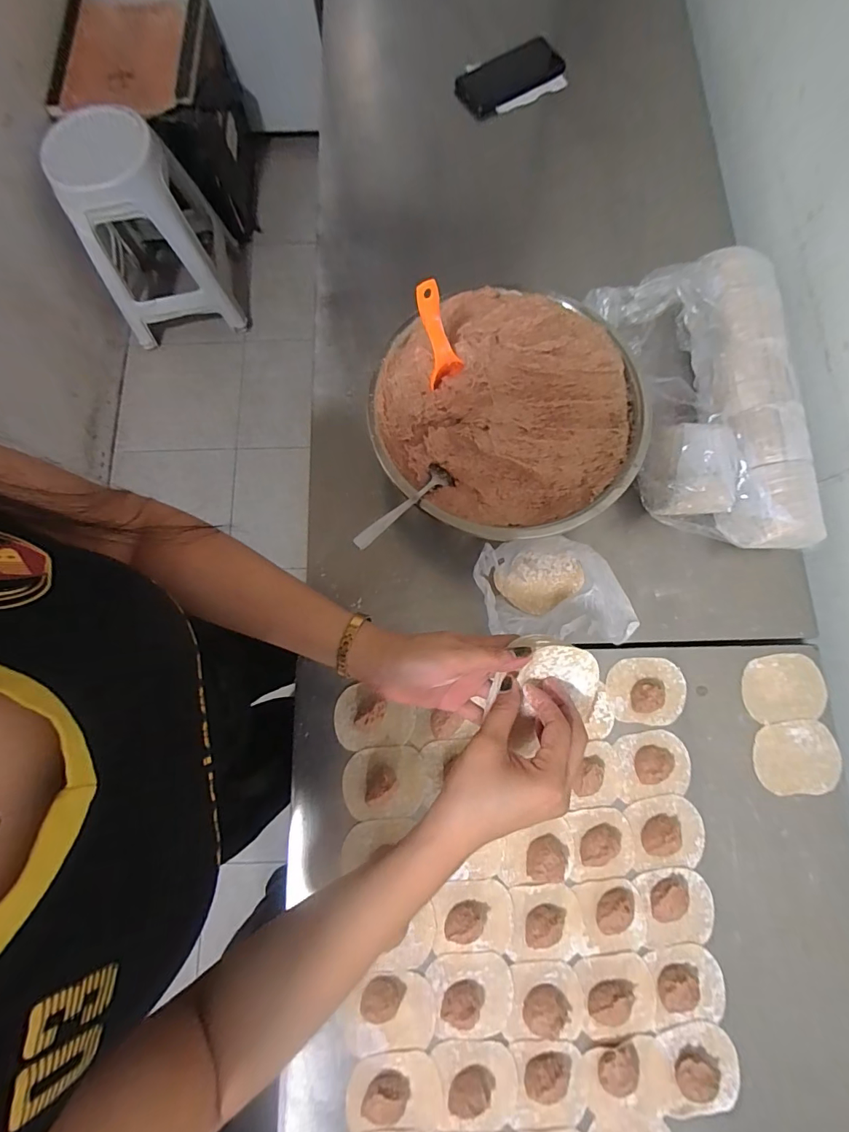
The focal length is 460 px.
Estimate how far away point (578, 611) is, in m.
0.452
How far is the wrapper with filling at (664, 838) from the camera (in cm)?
48.6
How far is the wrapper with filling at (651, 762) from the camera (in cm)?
49.7
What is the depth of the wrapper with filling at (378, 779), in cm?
49.4
